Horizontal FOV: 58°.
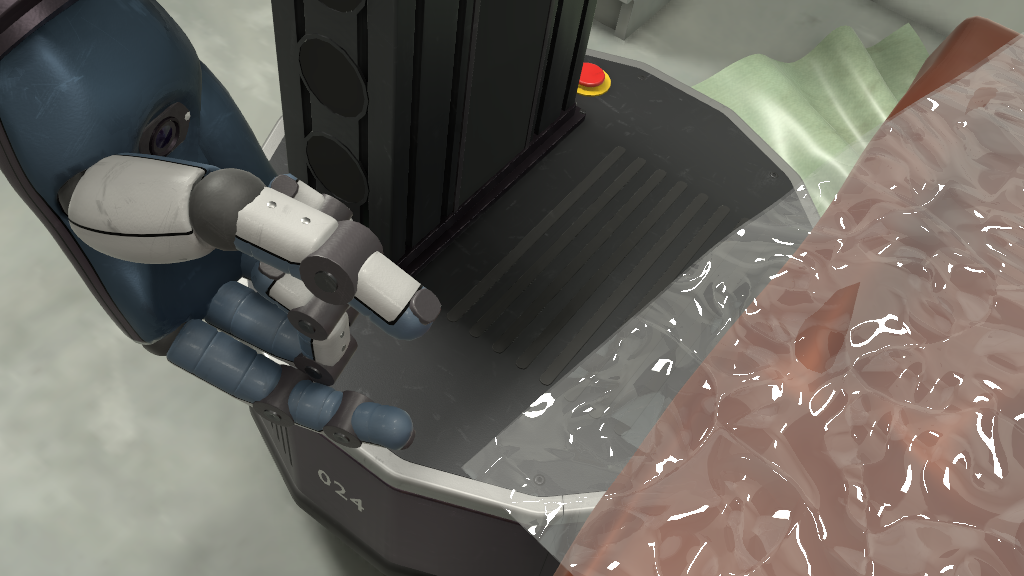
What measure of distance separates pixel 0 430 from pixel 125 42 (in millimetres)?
782

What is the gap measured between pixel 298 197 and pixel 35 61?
0.236 feet

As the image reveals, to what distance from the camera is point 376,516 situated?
0.691 metres

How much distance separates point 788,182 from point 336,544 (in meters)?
0.531

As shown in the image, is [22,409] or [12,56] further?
[22,409]

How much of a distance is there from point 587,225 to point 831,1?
93.6 cm

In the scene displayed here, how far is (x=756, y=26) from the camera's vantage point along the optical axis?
1.418m

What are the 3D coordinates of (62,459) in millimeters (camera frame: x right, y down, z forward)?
(-419, 160, 854)

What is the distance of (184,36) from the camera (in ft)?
0.771

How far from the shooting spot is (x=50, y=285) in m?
0.970

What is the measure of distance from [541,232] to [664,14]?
0.771 meters

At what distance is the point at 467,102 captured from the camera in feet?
2.155

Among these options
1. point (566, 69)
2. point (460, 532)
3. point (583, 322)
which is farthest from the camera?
point (566, 69)

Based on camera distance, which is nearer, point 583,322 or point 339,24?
point 339,24

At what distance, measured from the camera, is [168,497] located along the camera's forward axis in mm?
844

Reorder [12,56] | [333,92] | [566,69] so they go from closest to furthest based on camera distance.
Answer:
1. [12,56]
2. [333,92]
3. [566,69]

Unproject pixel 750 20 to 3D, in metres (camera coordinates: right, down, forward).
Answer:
(0.372, -0.417, 1.426)

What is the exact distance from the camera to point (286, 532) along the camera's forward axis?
2.746 ft

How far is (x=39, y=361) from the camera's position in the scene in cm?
91.3

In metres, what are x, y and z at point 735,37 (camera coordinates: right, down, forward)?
(0.340, -0.381, 1.394)

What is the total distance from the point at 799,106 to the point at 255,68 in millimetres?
730

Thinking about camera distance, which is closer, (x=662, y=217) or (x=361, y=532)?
(x=361, y=532)

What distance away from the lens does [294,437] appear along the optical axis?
27.28 inches
